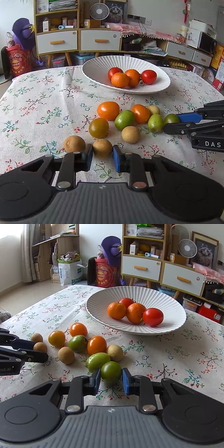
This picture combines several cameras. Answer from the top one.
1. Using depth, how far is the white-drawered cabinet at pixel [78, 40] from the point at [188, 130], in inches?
44
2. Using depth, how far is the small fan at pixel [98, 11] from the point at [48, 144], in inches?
49
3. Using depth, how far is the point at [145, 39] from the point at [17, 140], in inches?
53
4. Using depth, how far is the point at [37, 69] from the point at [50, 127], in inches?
47
